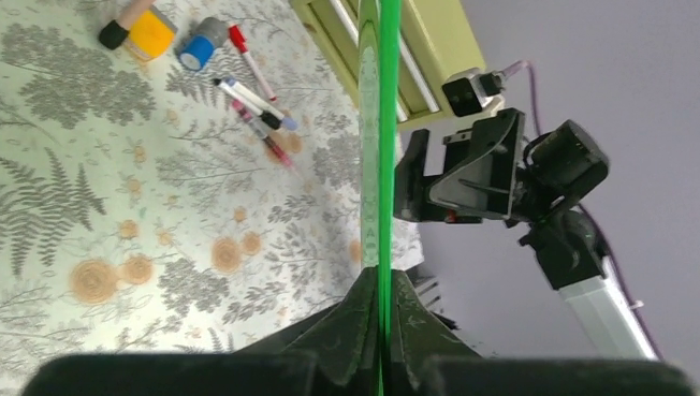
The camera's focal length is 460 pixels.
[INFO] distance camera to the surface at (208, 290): 51.7 centimetres.
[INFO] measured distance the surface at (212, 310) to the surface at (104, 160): 18.7 centimetres.
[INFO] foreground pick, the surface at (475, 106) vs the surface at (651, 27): The surface at (475, 106).
